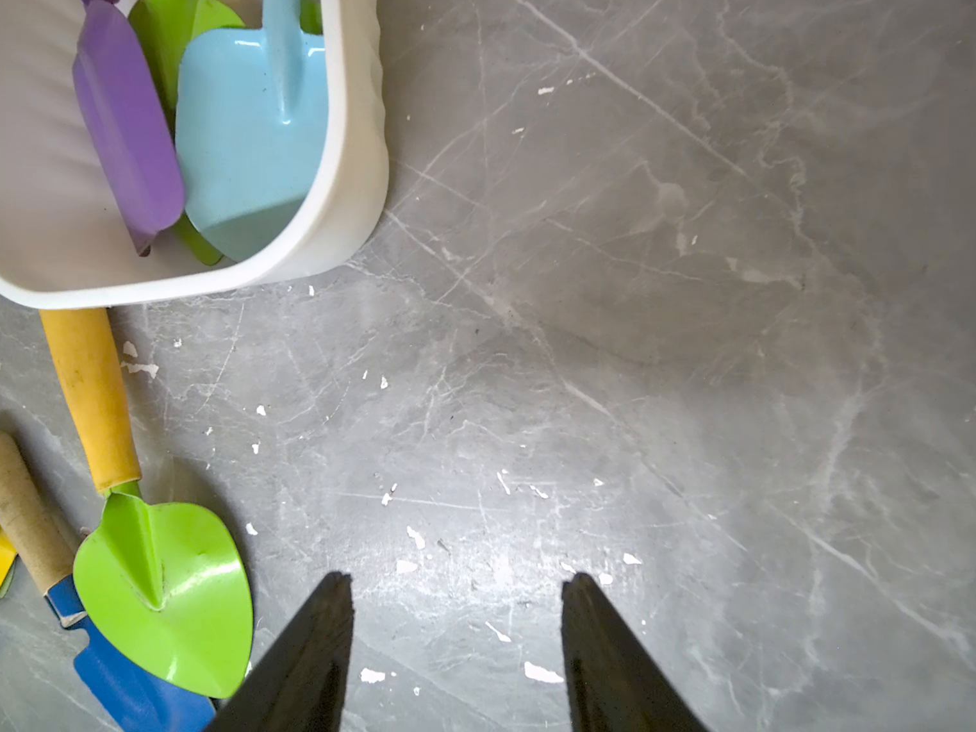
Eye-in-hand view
end effector line-up move for the white glossy rectangular storage box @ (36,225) (centimetres) = left by 17, then up by 5
the light blue shovel distance from fingertips (centimetres) = 18
the white glossy rectangular storage box approach depth from the gripper tips (centimetres) = 11
